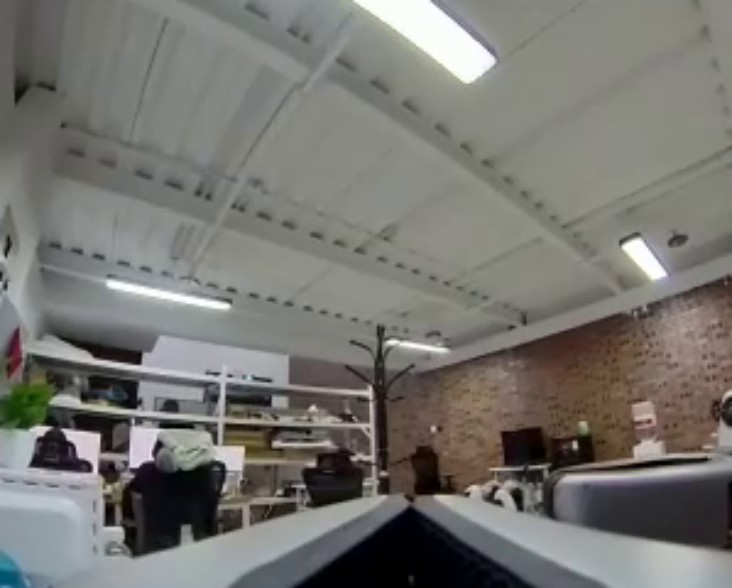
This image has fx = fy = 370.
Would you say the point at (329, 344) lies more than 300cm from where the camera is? yes
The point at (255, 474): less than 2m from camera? no
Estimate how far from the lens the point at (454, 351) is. About 475.9cm.
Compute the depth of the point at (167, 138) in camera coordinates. Roughly 200.3cm.
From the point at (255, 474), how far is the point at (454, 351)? ~286.7cm
